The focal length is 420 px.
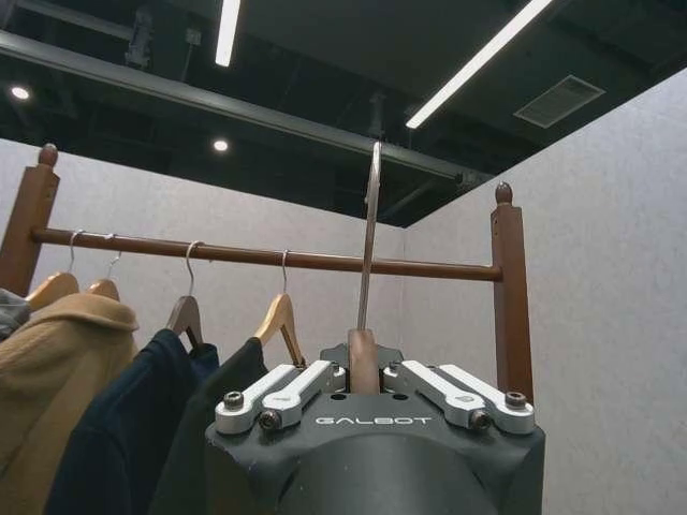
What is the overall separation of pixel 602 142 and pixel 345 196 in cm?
482.0

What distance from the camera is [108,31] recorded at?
3.757 m

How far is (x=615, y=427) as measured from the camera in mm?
1255

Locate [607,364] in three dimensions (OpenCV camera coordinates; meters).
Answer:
(0.846, 0.329, 1.313)

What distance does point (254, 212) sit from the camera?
2384 mm

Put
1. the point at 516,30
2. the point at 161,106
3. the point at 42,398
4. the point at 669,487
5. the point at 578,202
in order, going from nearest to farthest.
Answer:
1. the point at 42,398
2. the point at 669,487
3. the point at 578,202
4. the point at 516,30
5. the point at 161,106

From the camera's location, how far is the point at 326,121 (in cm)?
508.4

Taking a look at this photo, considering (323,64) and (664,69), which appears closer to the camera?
(664,69)

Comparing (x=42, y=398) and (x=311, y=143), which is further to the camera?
(x=311, y=143)

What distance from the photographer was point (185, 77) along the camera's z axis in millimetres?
4429

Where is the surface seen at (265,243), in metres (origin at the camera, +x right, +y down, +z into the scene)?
(-0.390, -0.092, 2.251)

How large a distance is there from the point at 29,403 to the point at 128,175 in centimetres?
194.2

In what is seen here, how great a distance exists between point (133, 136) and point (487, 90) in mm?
4259

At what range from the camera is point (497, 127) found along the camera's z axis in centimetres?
423.0

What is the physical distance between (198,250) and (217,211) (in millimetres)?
1766

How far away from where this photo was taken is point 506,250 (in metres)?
0.638

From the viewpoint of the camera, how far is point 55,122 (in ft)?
16.770
